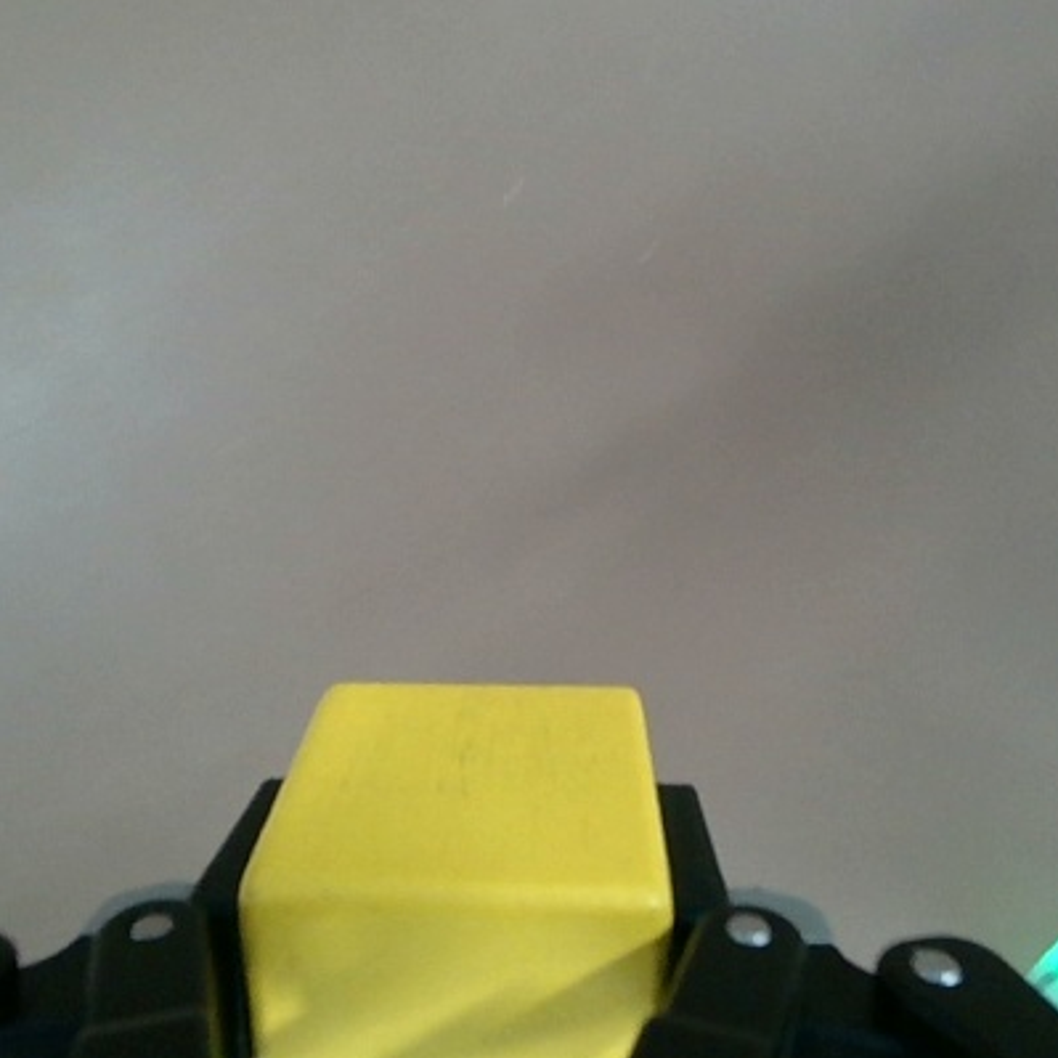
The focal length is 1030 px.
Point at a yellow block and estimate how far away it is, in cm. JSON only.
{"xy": [454, 892], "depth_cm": 11.3}
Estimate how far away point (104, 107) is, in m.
0.434
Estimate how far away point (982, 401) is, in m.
0.521
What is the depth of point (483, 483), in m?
0.492
